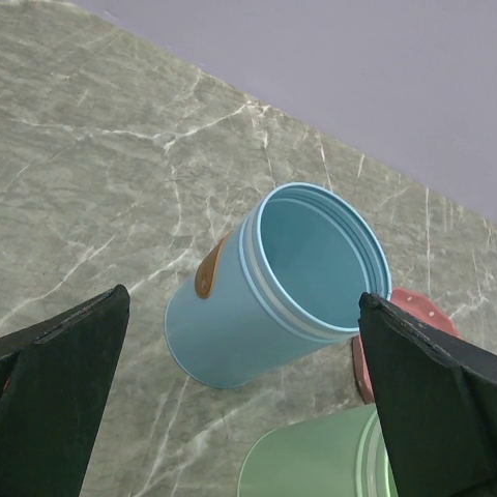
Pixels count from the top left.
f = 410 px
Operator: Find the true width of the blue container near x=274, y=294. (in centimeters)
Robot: 9.3
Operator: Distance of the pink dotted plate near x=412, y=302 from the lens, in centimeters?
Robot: 50.8
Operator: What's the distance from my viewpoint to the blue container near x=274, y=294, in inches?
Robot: 8.9
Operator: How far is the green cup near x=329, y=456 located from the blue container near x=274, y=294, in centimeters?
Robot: 10.5
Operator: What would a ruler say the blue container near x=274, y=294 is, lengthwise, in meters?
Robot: 0.182
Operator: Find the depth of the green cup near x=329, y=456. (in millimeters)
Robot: 240
